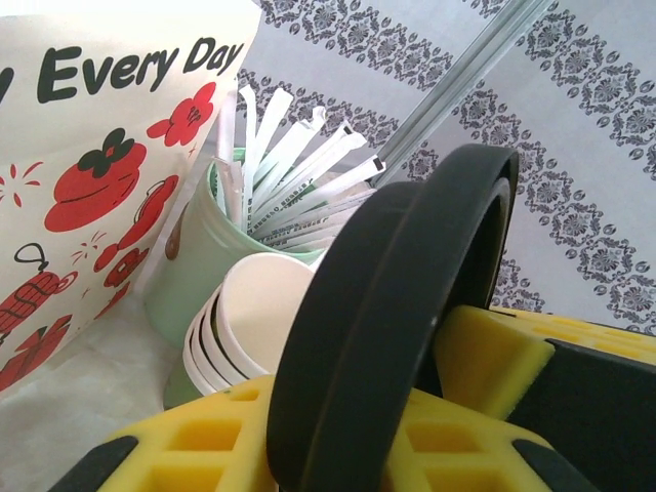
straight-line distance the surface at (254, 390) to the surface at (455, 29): 65.7 centimetres
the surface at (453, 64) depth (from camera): 65.3 centimetres
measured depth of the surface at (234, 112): 27.1 centimetres
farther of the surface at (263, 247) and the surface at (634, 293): the surface at (634, 293)
